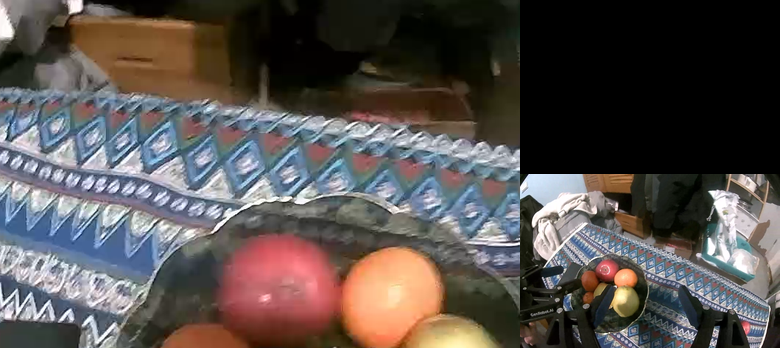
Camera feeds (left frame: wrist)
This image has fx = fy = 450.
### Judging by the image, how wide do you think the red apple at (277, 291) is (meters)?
Maybe 0.069 m.

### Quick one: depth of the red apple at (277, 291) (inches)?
Depth: 9.5 in.

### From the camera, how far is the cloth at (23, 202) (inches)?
Its depth is about 12.3 in.

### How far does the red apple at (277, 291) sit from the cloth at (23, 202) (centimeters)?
About 23.4 cm, straight-line.

